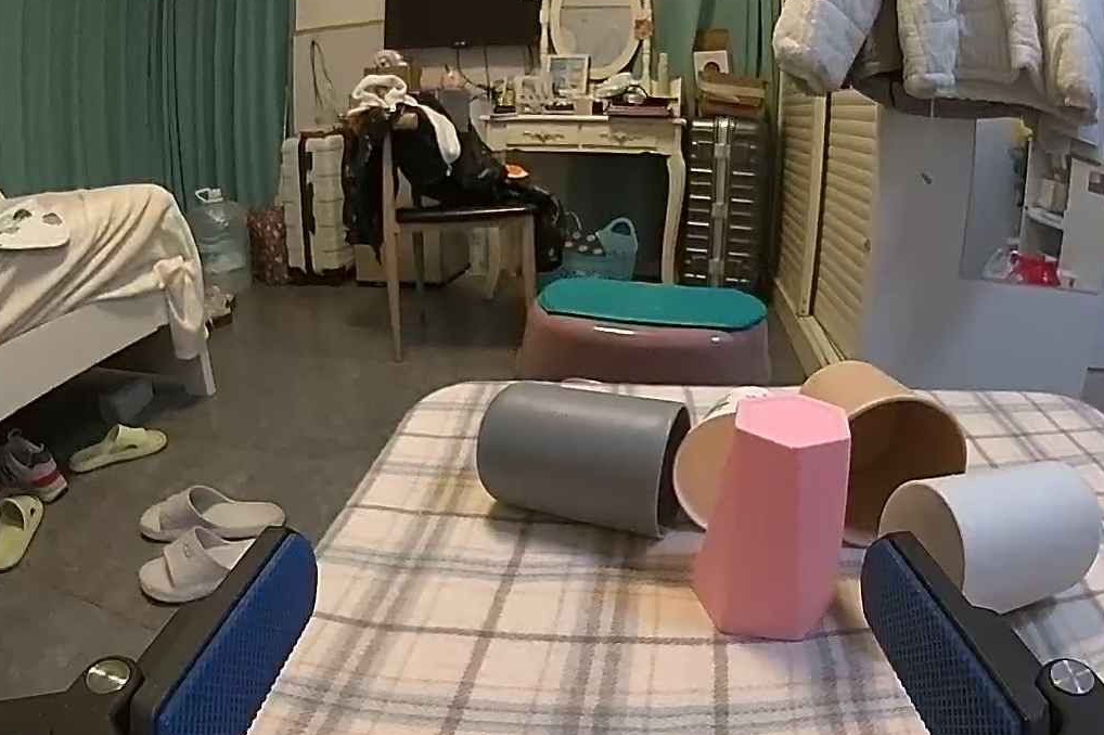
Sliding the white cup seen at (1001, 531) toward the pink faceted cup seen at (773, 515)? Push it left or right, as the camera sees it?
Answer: Left.
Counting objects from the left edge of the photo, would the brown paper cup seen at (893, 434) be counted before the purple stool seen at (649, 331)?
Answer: No.
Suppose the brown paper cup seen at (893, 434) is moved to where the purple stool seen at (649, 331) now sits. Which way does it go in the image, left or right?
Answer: Left.
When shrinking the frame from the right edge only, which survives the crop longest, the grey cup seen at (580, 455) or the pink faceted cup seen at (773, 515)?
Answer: The grey cup.
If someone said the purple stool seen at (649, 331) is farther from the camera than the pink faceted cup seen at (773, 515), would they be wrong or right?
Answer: Right.
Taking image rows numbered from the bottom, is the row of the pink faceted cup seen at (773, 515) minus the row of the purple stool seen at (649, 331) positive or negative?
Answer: Negative.
